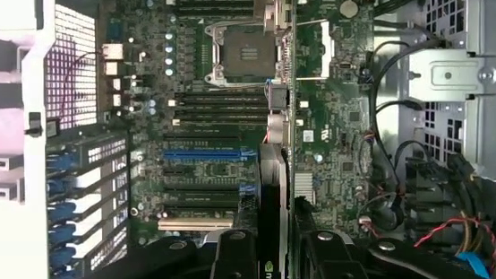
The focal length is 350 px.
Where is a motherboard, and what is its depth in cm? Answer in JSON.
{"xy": [194, 102], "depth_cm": 40.9}
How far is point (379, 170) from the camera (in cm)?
41.1
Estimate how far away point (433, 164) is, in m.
0.318
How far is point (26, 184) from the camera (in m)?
0.267
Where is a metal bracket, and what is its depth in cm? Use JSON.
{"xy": [443, 75], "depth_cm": 32.4}
